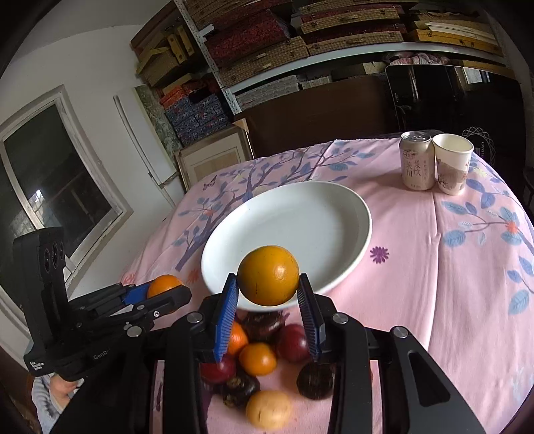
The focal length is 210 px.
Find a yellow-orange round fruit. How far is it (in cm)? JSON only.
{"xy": [268, 275], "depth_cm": 11.5}
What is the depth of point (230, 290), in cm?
10.5
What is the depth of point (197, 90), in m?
1.263
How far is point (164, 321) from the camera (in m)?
0.278
